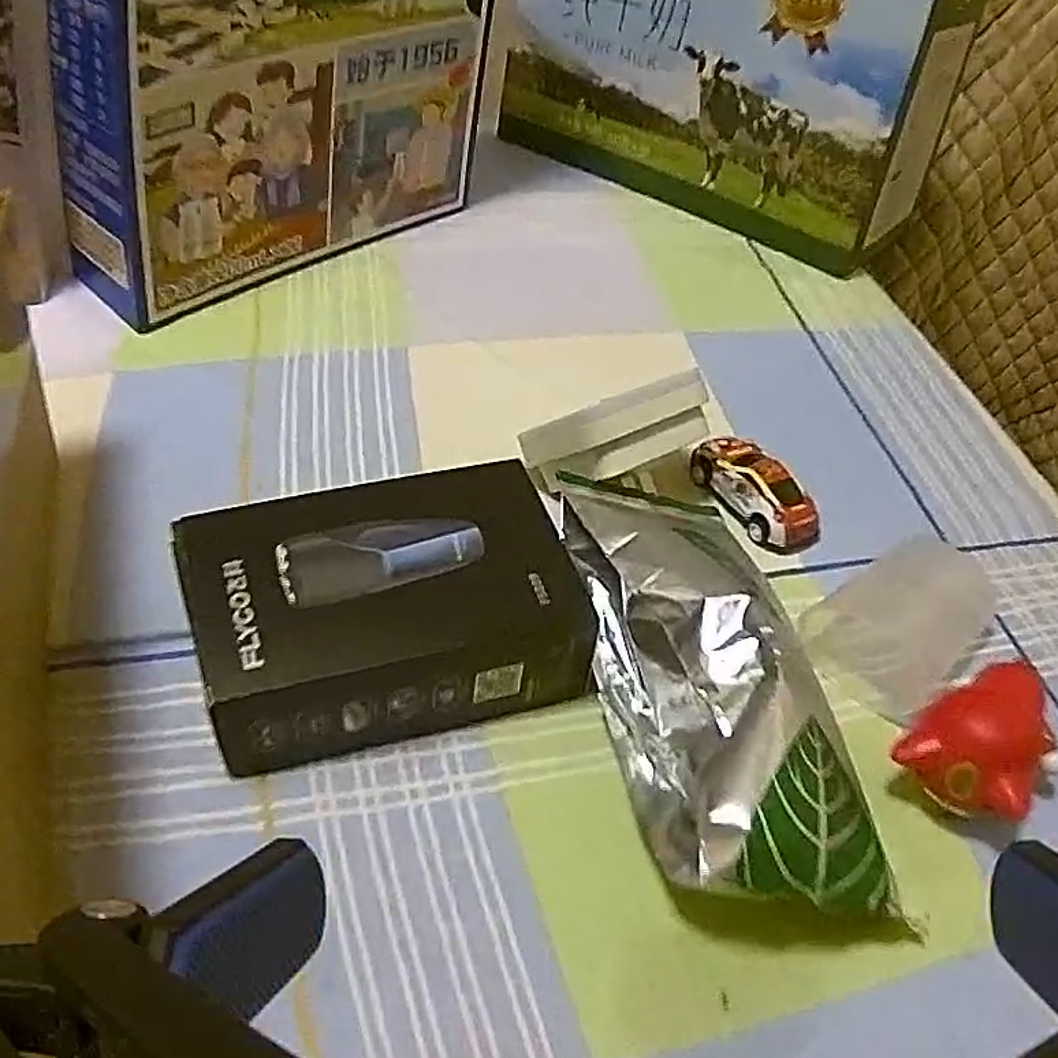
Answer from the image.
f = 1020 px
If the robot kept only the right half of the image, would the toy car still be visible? Yes.
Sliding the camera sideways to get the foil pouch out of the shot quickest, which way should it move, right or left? Left.
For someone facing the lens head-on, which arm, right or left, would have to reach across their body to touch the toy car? Right.
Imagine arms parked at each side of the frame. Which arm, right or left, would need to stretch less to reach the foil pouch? Right.
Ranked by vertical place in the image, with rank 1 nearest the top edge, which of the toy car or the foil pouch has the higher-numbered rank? The foil pouch.
